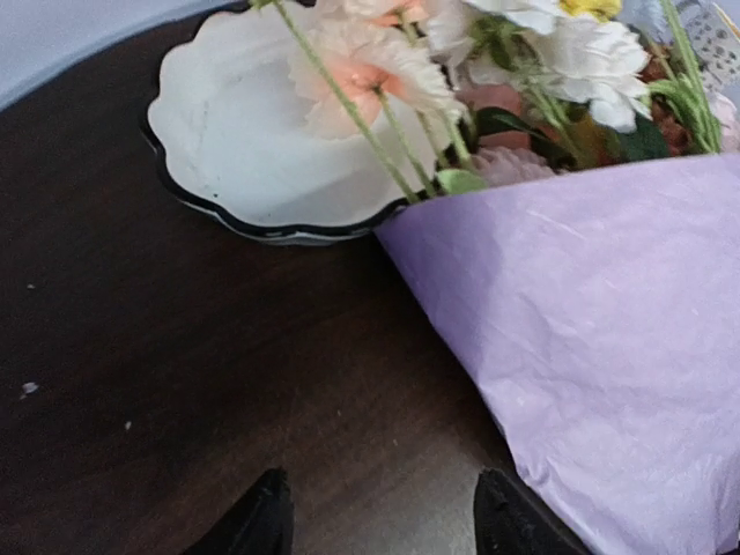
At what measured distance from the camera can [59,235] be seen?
147 mm

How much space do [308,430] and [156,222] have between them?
0.392 ft

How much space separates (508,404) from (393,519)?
2.91 inches

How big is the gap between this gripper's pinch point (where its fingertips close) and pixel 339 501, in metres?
0.074

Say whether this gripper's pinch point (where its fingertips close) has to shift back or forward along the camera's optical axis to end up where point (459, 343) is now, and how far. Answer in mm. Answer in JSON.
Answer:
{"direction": "forward", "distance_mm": 64}

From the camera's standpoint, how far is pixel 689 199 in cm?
12.4

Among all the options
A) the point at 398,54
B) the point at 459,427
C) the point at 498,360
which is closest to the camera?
the point at 398,54

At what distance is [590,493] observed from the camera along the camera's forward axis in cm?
16.3

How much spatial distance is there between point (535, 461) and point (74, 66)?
1.164ft

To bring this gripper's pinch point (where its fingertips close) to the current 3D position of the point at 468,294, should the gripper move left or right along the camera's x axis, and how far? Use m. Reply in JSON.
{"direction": "right", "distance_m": 0.033}

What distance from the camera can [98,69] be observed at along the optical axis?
173mm

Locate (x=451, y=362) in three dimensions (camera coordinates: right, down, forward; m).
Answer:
(0.035, 0.035, 0.183)

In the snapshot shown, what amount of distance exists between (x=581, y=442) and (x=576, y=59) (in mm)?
173

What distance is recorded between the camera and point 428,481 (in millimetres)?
165

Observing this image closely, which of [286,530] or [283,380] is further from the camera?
[283,380]

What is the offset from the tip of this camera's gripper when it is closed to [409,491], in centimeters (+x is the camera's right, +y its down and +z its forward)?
(1.3, 4.0, 6.8)

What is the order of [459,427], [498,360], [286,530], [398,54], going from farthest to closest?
1. [459,427]
2. [498,360]
3. [398,54]
4. [286,530]

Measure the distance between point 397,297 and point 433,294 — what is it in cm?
2.8

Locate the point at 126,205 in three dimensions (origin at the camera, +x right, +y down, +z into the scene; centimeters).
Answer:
(-12.5, -4.1, 16.1)

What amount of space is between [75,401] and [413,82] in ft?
0.640

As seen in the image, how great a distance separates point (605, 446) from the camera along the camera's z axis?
0.526 ft

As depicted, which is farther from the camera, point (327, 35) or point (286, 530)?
point (327, 35)

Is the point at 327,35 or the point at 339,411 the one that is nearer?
the point at 327,35

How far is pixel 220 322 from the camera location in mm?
160

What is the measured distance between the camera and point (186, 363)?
0.152m

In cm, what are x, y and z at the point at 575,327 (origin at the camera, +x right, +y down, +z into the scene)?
(7.8, 1.5, 14.2)

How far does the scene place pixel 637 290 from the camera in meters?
0.139
